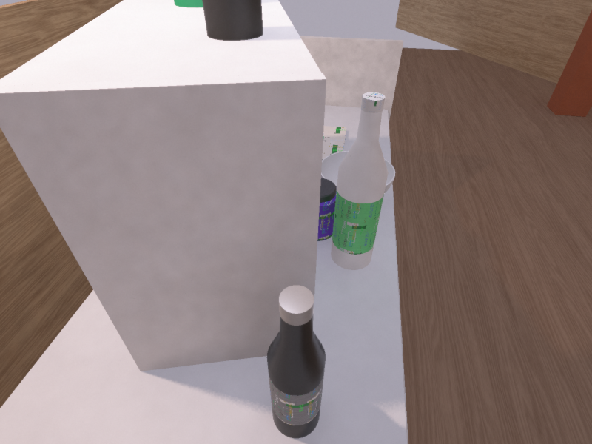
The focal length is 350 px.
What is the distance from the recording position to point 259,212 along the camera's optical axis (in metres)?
0.338

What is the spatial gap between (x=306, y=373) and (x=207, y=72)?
28.0 cm

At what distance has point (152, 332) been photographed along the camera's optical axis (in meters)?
0.436

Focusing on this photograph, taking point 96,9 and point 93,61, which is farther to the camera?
point 96,9

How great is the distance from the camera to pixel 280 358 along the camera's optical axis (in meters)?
0.333

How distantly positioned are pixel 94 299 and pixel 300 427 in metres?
0.400

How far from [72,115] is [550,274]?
1855 millimetres

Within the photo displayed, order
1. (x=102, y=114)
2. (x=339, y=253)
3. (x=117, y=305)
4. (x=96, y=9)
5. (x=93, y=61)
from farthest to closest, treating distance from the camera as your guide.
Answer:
(x=96, y=9) → (x=339, y=253) → (x=117, y=305) → (x=93, y=61) → (x=102, y=114)

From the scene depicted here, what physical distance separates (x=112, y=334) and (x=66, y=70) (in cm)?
39.7

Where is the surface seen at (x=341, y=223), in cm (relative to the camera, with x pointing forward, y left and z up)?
(58.1, -7.5, -0.3)

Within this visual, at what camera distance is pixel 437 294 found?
4.818 feet

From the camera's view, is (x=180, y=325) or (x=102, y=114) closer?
(x=102, y=114)

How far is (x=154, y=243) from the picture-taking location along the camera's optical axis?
0.346 metres

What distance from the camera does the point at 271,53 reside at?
1.054 ft

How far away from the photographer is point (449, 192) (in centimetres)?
203.8

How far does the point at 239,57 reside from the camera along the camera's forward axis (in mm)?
312

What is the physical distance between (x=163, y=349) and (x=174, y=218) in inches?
8.87

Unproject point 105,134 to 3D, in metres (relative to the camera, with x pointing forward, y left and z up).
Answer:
(0.270, 0.147, 0.068)

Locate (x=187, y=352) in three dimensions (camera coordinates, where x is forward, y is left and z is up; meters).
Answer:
(0.474, 0.147, -0.177)

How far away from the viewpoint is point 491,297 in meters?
1.457

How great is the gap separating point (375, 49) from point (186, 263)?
989mm

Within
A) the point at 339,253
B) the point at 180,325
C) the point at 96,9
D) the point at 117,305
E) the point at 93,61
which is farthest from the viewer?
the point at 96,9
